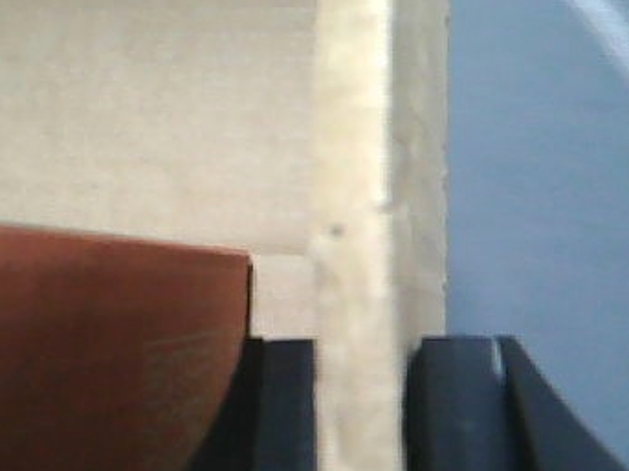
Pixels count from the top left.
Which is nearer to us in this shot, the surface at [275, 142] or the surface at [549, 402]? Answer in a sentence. The surface at [549, 402] sits closer.
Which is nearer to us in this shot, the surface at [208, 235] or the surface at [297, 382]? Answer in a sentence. The surface at [297, 382] sits closer.
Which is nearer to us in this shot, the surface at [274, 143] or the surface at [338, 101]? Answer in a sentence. The surface at [338, 101] sits closer.
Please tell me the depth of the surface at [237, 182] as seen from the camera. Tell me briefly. About 0.291 meters.
